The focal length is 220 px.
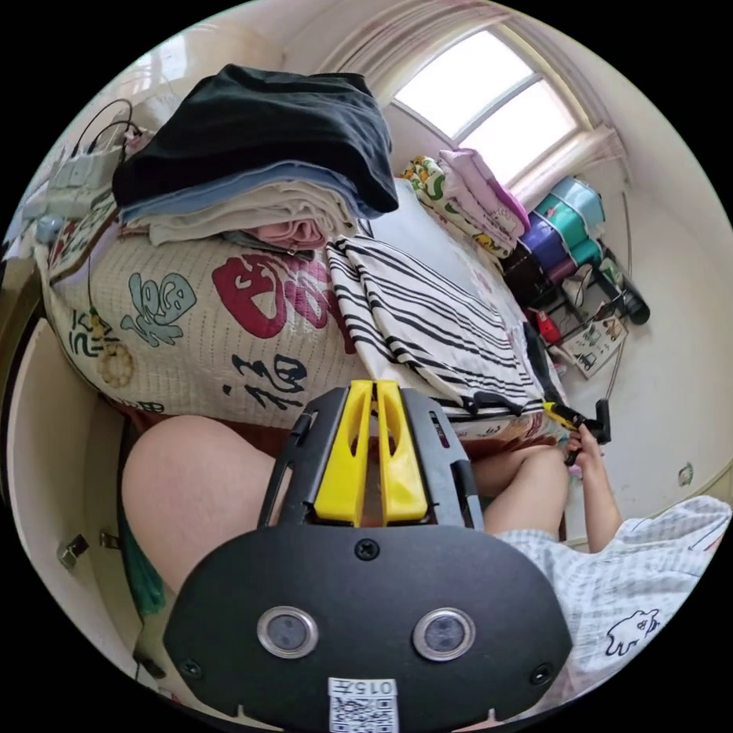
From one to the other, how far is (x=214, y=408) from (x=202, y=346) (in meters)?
0.12

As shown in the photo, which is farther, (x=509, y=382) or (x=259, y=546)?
(x=509, y=382)

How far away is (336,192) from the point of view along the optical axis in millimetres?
191

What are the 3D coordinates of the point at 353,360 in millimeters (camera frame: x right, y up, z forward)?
(-17, 8, 276)

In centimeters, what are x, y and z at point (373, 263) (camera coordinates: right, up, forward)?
(1.2, 19.1, 38.7)

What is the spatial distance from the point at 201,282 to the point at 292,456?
0.22 m

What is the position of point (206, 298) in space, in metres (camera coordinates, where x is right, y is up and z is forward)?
(-0.165, 0.071, 0.189)

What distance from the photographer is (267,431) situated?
36.0cm

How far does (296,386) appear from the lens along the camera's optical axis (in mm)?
276

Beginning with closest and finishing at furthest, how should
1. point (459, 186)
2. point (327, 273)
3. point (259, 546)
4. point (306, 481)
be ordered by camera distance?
point (259, 546) < point (306, 481) < point (327, 273) < point (459, 186)

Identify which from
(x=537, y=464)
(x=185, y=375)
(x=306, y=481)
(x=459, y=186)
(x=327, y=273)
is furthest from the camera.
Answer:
(x=459, y=186)

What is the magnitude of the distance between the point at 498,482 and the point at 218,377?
2.444 ft

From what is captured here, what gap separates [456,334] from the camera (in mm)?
435

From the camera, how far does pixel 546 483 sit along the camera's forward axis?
405 millimetres

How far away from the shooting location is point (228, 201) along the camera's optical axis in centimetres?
15.7

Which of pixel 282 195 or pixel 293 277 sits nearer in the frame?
pixel 282 195

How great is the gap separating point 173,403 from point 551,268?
2.74 meters

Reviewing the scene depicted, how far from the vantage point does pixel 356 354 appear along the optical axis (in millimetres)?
275

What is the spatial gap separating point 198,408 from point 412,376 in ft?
1.05

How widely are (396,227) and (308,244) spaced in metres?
0.40

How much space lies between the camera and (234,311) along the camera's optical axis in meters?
0.21

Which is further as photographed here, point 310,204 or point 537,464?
point 537,464

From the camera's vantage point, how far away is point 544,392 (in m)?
0.66
